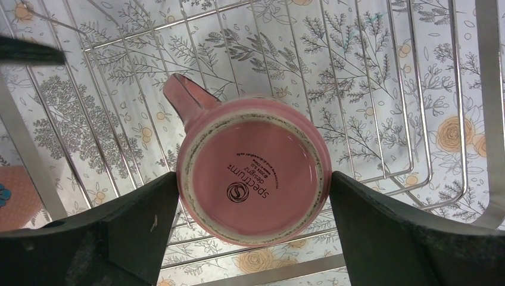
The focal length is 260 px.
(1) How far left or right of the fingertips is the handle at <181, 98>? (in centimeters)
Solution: 5 cm left.
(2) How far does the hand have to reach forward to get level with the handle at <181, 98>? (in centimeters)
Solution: 5 cm.
